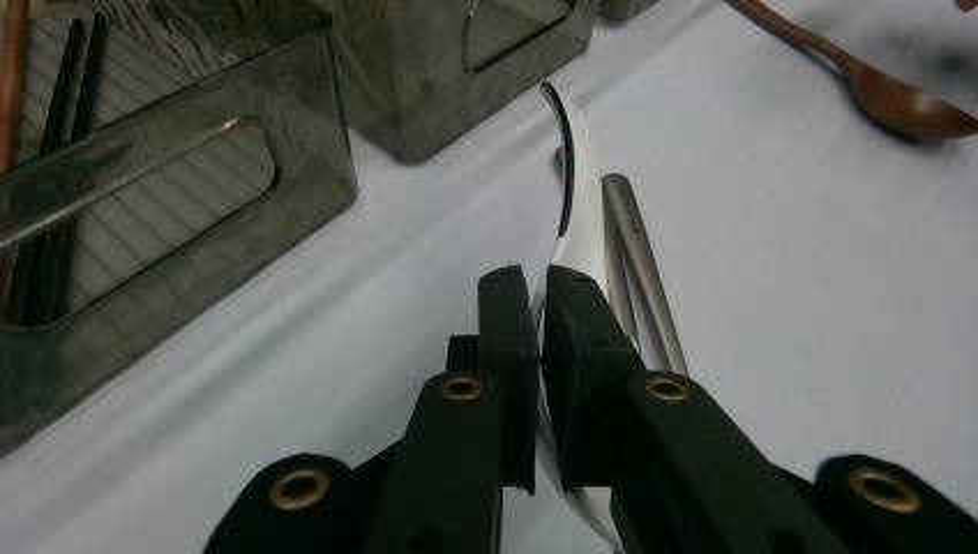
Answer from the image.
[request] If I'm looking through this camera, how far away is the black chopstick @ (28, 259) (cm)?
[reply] Around 18.1 cm.
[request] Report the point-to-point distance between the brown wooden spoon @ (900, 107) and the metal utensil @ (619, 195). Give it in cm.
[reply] Around 17.1 cm.
